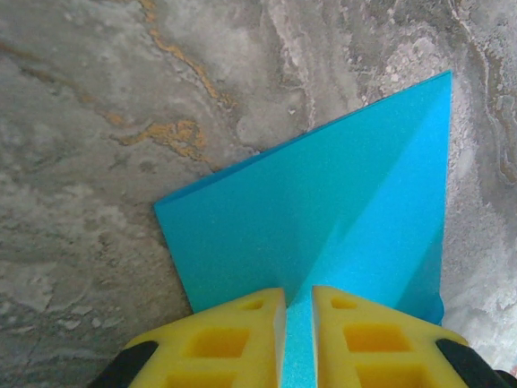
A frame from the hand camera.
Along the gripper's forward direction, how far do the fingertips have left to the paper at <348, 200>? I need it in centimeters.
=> 1.6 centimeters
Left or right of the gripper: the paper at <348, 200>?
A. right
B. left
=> A. right
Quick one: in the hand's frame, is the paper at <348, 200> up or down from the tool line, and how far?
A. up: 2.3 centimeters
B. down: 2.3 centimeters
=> A. up: 2.3 centimeters
